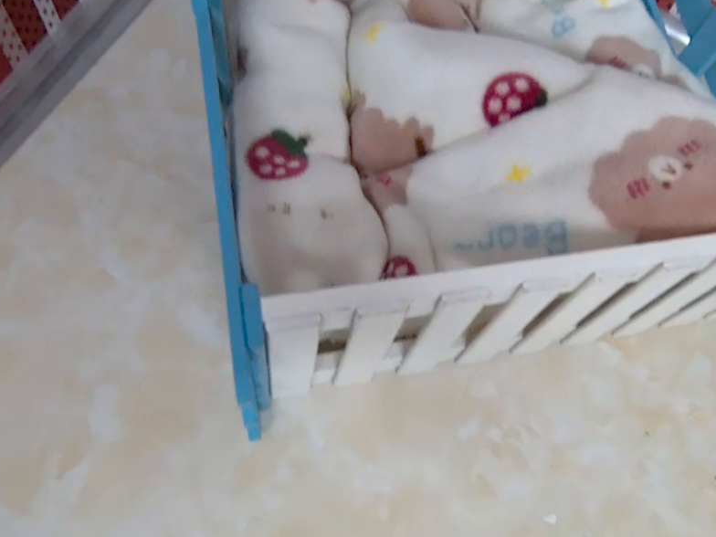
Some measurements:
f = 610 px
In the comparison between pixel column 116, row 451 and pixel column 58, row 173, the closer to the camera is pixel column 116, row 451.
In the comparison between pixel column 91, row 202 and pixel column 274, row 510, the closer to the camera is pixel column 274, row 510.
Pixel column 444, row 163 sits 0.30 m from the camera.
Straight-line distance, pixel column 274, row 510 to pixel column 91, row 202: 0.17 m.
